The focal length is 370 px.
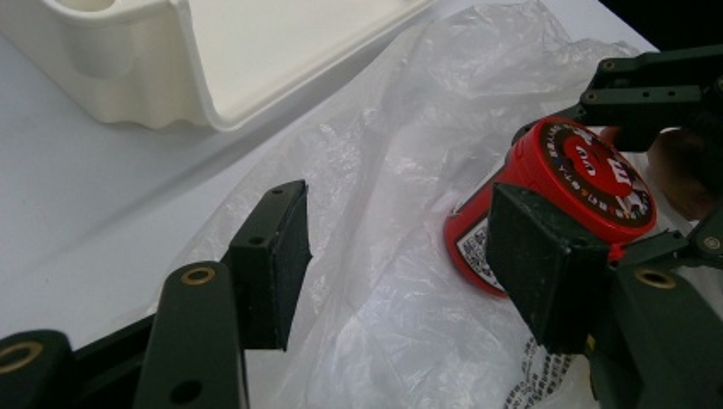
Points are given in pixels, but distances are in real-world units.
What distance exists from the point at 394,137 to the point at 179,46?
0.131 meters

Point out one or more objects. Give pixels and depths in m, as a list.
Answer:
- tub (553,186): 0.147 m
- bag (401,154): 0.227 m

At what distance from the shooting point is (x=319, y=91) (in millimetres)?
228

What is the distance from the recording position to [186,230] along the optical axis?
16.5 centimetres

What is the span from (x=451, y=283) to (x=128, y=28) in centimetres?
17.5

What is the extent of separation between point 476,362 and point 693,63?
17.8 centimetres

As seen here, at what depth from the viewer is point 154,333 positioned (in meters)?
0.056

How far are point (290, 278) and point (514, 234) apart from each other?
2.16 inches

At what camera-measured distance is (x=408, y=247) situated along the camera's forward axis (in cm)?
19.8

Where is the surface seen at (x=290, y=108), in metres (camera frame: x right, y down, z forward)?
(-0.041, -0.056, 0.214)

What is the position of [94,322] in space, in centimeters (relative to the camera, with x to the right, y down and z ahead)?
(-10.1, 4.5, 13.9)

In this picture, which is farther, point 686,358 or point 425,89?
point 425,89

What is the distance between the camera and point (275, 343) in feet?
0.254

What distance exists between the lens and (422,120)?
24.5cm

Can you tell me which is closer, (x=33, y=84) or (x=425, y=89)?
(x=33, y=84)

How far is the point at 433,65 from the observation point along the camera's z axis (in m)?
0.231

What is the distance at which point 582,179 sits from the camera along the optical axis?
0.498ft
